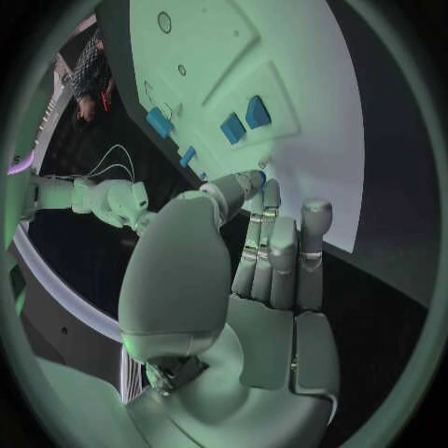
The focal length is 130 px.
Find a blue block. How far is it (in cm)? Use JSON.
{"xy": [232, 128], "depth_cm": 11.4}
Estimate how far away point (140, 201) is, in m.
0.290
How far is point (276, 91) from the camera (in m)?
0.071
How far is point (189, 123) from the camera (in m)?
0.192
